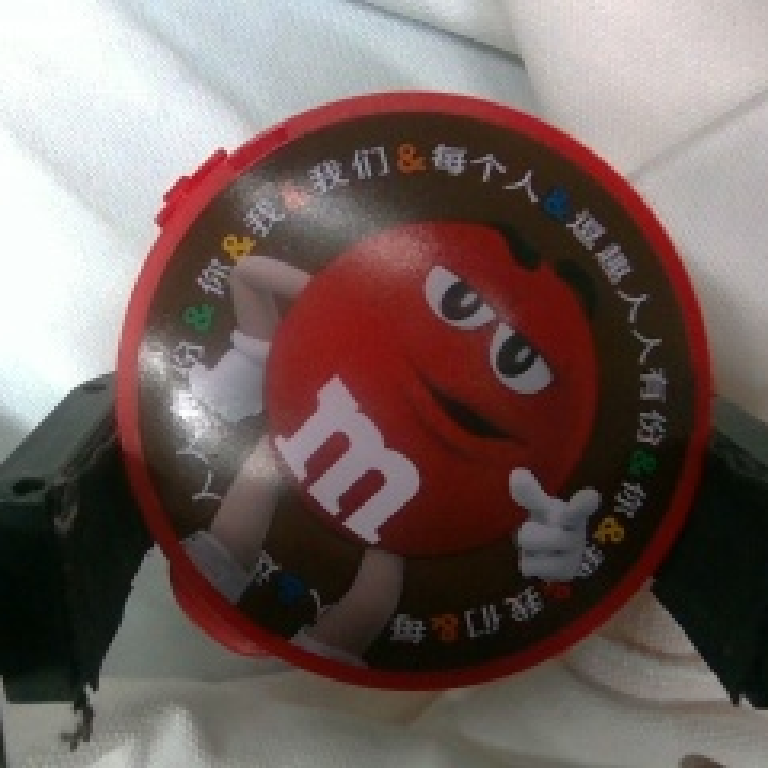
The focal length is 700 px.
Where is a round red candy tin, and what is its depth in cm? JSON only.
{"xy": [417, 388], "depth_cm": 7.9}
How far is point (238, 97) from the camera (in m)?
0.145
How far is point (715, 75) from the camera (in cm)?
10.2
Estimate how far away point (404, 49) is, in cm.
14.6
